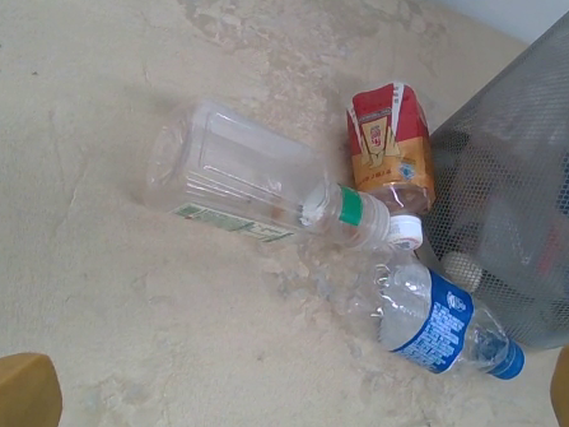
the red bottle at (391, 148) depth from viewpoint: 362 millimeters
distance from the red bottle at (391, 148) to the blue bottle at (442, 326): 130 millimeters
the surface at (285, 93)-the blue bottle at (442, 326) closer to camera: the blue bottle at (442, 326)
the surface at (278, 195) depth from viewpoint: 283 millimeters
the surface at (115, 138) vs the surface at (484, 78) farther: the surface at (484, 78)
the surface at (441, 116) z-depth: 525 millimeters
